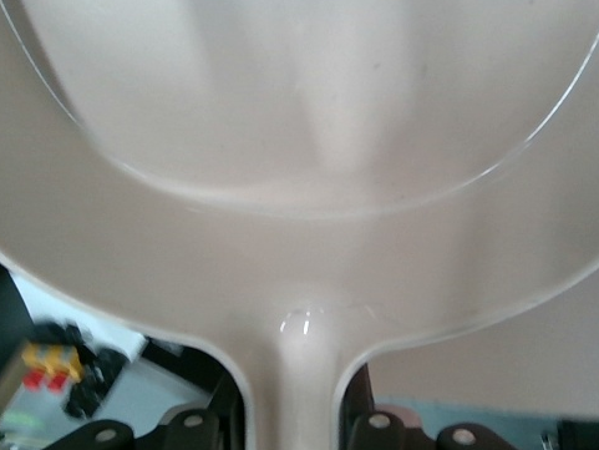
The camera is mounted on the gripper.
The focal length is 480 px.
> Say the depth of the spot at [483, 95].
About 16 centimetres.
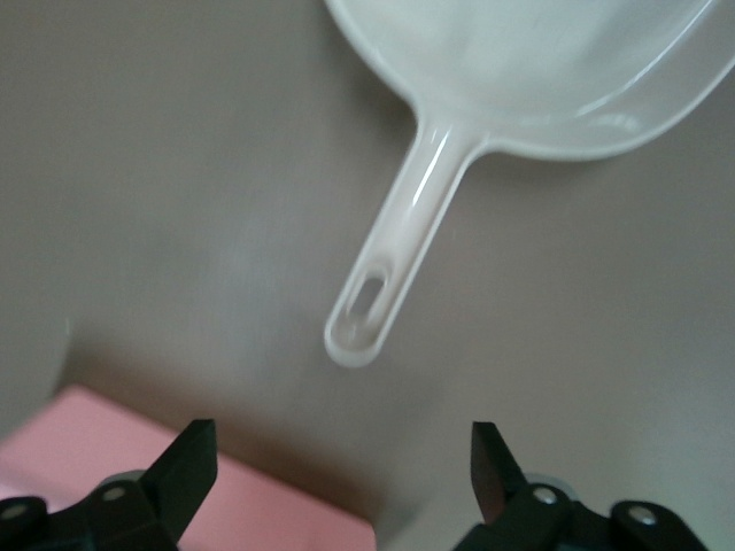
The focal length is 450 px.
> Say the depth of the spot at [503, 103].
About 26 centimetres.
